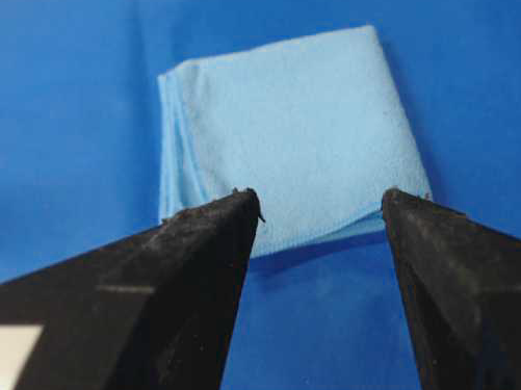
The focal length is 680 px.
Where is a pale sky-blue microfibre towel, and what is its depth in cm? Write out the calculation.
Location: (296, 121)
Edge pixels: (161, 170), (407, 120)
Apparent span = √((407 − 161)² + (170 − 120)²) = 251 px
Physical span ≈ 14.8 cm
Distance from the camera = focal length × physical span ÷ apparent span = 680 × 14.8 ÷ 251 = 40.1 cm
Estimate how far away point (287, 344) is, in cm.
33.0
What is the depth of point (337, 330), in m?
0.332
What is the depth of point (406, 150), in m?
0.384
